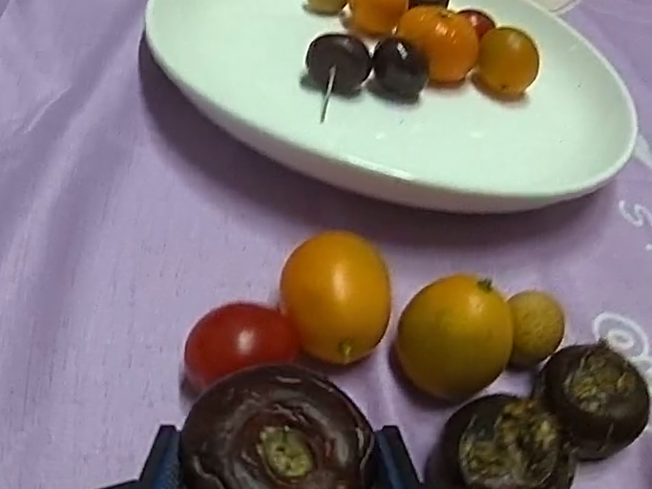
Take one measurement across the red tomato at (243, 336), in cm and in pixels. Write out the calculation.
Physical size ~ 3.1 cm
Edges: (182, 358), (290, 321)
Size in pixels = sqrt((290 - 182)**2 + (358 - 321)**2) = 114 px
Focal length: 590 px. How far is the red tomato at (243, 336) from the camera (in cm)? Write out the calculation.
Distance = focal length * physical size / size in pixels = 590 * 3.1 / 114 = 16.0 cm
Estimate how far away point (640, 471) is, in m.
0.17
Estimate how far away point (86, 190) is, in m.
0.21
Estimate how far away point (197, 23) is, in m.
0.28
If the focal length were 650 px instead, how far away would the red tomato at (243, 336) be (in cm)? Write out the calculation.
Distance = focal length * physical size / size in pixels = 650 * 3.1 / 114 = 17.7 cm
